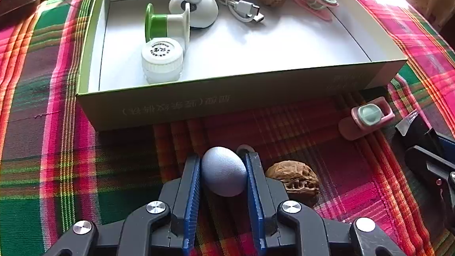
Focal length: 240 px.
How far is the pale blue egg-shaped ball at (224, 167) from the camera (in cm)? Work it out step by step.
True size ≈ 2.3 cm
Opposite edges: (224, 147), (224, 196)
Size in the image = 196 - 147 = 49 px
Depth = focal length * true size / size in the image = 240 * 2.3 / 49 = 11.3 cm
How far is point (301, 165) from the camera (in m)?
0.11
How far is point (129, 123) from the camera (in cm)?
13.0
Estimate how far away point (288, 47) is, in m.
0.20
